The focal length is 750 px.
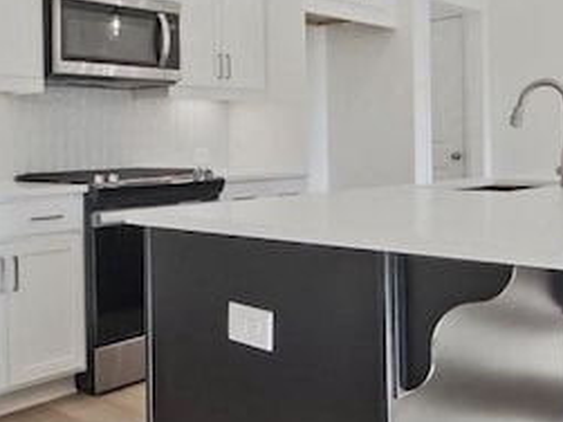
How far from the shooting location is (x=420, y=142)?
500 centimetres

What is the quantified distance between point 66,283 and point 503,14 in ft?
13.8

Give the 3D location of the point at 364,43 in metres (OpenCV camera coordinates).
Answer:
(0.57, -1.17, 5.14)

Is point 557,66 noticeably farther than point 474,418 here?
Yes

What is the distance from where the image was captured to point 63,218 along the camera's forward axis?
3102 millimetres

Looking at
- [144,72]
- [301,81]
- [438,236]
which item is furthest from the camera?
[301,81]

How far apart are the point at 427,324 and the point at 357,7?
3479 millimetres

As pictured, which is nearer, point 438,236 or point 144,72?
point 438,236

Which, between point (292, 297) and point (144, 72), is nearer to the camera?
point (292, 297)

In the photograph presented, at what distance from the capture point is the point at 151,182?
11.0ft

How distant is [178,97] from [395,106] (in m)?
1.60

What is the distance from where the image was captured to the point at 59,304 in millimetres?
3110

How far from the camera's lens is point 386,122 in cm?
506

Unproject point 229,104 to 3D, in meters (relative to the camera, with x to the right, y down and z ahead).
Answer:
(-0.34, -0.70, 4.82)

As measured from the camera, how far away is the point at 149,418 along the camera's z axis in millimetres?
2054

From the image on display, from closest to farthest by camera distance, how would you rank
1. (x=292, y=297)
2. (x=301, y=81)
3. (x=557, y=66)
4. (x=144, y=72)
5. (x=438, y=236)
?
(x=438, y=236) < (x=292, y=297) < (x=144, y=72) < (x=301, y=81) < (x=557, y=66)

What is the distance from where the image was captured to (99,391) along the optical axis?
128 inches

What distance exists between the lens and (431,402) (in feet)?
5.70

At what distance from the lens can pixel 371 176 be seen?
17.1 ft

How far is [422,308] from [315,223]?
284mm

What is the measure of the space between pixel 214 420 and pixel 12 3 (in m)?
2.17

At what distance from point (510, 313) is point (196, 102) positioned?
2901 millimetres

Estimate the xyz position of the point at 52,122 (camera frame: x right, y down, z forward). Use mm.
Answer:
(-1183, -460, 3756)
